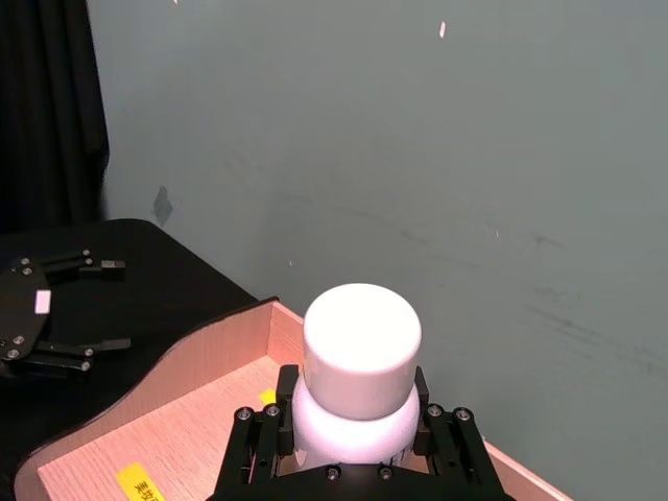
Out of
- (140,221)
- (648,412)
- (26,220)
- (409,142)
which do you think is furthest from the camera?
(26,220)

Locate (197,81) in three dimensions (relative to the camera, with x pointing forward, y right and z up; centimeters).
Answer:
(59.4, -19.3, 24.6)

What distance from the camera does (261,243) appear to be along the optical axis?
22.88 inches

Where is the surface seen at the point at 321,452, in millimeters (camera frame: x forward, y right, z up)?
(121, -3, -60)

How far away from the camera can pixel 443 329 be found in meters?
0.413

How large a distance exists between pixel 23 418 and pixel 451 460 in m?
0.394

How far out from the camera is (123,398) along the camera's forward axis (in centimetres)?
26.4

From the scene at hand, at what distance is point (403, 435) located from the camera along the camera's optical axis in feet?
0.402

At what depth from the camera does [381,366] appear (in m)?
0.108

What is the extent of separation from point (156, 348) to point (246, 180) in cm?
24.8

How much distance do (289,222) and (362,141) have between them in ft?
0.511

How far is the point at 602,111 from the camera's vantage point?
28.5 cm

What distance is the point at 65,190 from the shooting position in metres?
0.841

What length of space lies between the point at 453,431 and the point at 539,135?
0.863 feet

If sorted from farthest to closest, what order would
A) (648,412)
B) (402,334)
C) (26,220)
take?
(26,220) → (648,412) → (402,334)

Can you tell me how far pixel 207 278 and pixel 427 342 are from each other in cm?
35.7

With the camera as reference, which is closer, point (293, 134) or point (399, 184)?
point (399, 184)

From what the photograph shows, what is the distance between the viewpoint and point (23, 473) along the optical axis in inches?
9.11

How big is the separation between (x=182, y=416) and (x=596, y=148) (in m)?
0.350

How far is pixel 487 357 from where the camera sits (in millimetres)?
387

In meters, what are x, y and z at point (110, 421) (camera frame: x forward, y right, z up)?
(0.261, -0.141, -0.109)

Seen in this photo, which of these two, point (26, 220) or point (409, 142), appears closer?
point (409, 142)
